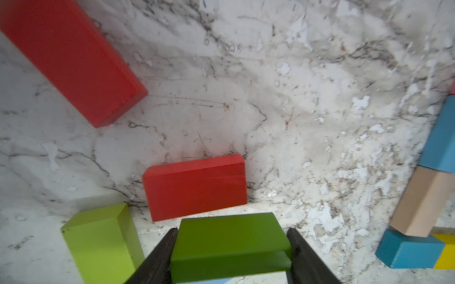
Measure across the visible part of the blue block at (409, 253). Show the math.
Physical span ≈ 3.2 cm
Opposite edges: (407, 268), (412, 236)
Apparent span = √((412 - 407)² + (268 - 236)²) = 32 px
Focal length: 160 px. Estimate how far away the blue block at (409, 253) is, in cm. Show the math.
Depth = focal length × physical span / apparent span = 160 × 3.2 / 32 = 16.0 cm
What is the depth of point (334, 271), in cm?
16.1
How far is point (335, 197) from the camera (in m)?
0.140
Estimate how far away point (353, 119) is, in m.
0.125
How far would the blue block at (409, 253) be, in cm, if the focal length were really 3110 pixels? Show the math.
Depth = focal length × physical span / apparent span = 3110 × 3.2 / 32 = 311.0 cm
